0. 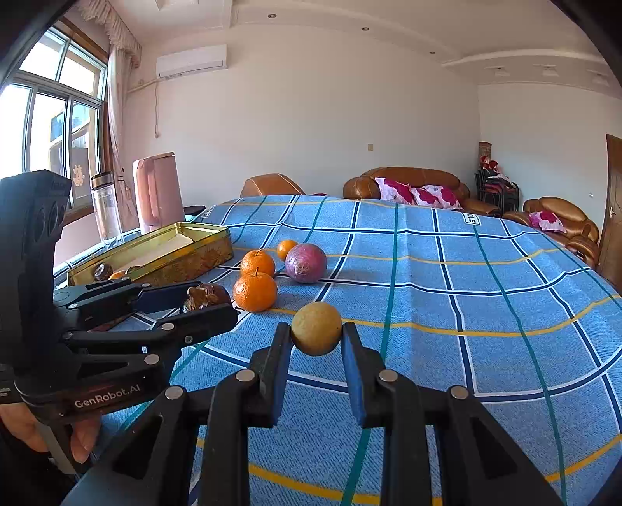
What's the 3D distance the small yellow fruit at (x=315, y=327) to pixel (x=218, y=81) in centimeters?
The straight-line distance between the small yellow fruit at (x=315, y=327) and pixel (x=218, y=81) is 287.0cm.

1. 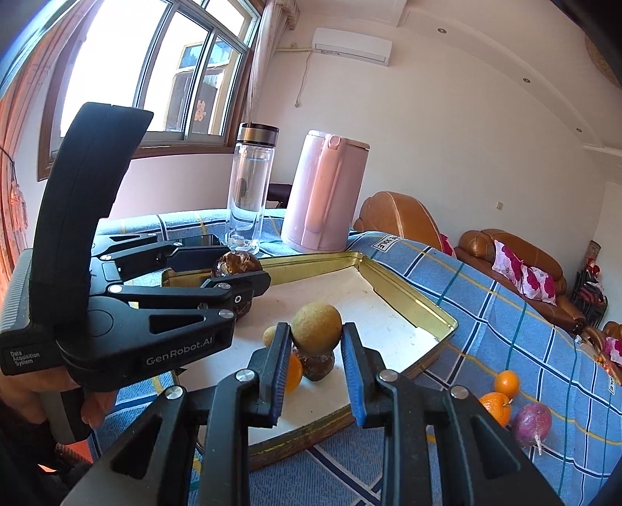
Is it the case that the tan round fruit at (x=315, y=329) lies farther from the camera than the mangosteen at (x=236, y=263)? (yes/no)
No.

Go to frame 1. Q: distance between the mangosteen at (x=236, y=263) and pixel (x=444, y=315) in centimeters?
The distance of the mangosteen at (x=236, y=263) from pixel (x=444, y=315) is about 24.0cm.

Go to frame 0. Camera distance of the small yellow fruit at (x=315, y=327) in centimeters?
The range from the camera to the small yellow fruit at (x=315, y=327) is 10.9cm.

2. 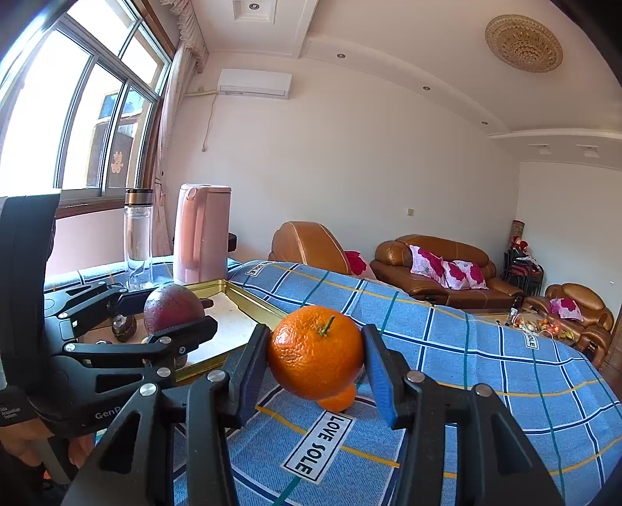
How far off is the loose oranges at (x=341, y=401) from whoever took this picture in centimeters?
The loose oranges at (x=341, y=401) appear at a camera distance of 21.9cm.

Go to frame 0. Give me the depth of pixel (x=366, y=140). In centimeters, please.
The camera is separated from pixel (x=366, y=140) by 263.3cm.

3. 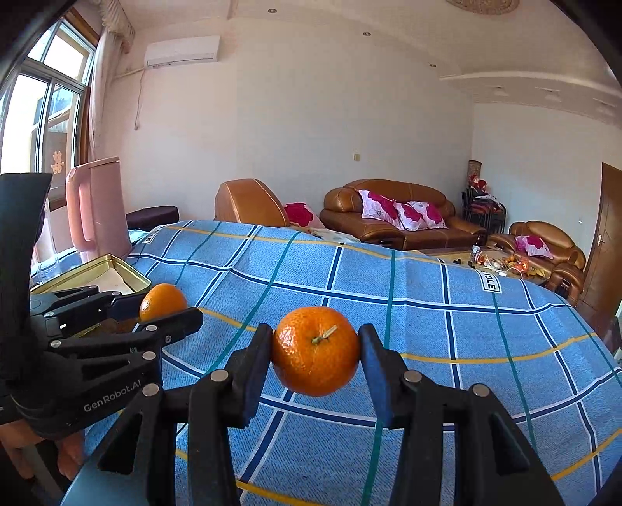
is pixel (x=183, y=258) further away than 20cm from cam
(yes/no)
Yes.

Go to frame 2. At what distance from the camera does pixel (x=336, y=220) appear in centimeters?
The depth of pixel (x=336, y=220) is 264.5cm.

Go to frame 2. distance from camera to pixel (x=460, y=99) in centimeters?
The distance from the camera to pixel (x=460, y=99) is 213.1cm.

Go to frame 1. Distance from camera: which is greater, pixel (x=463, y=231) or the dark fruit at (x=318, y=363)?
Of pixel (x=463, y=231) and the dark fruit at (x=318, y=363), the one with the larger depth is pixel (x=463, y=231).

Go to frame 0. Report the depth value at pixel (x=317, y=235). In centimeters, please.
From the look of it, pixel (x=317, y=235) is 43.5cm from the camera.

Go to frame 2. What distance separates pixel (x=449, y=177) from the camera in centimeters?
The z-distance from the camera to pixel (x=449, y=177) is 274.6cm.

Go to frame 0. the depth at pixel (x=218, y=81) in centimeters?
The camera sees pixel (x=218, y=81) at a depth of 183.5cm.

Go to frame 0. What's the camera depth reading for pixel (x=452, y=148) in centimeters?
The distance between the lens and pixel (x=452, y=148) is 302.1cm.

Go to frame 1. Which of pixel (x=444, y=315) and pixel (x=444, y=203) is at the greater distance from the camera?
Comparing how far pixel (x=444, y=315) and pixel (x=444, y=203) are from the camera, the farther is pixel (x=444, y=203).

